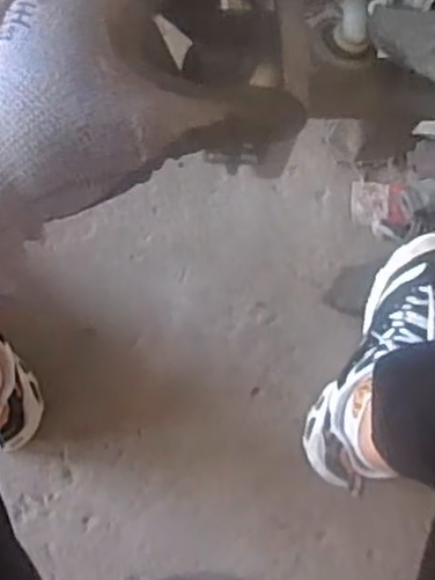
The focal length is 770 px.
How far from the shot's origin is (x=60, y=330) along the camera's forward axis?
819 millimetres

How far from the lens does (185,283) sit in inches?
32.71

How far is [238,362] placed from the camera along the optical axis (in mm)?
843

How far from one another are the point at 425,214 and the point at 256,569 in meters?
0.397

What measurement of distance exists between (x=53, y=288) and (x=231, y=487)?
27.2 cm

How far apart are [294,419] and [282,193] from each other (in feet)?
0.767

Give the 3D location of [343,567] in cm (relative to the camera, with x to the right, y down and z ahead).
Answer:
(12.3, 27.3, 86.7)

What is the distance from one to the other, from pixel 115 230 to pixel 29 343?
146mm

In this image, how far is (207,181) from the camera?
0.827m

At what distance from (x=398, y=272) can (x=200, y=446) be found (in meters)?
0.268

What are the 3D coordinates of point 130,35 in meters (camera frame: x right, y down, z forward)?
(-0.030, -0.087, 0.253)

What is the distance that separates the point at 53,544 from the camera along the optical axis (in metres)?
0.825

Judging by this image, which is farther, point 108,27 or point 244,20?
point 244,20

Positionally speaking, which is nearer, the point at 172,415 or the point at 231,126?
the point at 231,126

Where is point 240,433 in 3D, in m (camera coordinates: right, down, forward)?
(0.020, 0.143, 0.847)

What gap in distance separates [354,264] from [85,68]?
0.629 m

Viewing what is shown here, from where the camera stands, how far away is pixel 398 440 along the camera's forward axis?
648 mm

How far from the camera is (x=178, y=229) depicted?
82.6 centimetres

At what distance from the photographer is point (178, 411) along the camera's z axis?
83.6cm

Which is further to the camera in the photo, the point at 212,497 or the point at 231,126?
the point at 212,497

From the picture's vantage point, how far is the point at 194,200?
2.716 feet

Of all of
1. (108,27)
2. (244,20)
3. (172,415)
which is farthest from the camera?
(172,415)

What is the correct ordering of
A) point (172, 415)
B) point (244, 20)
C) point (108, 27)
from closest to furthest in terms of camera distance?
point (108, 27), point (244, 20), point (172, 415)
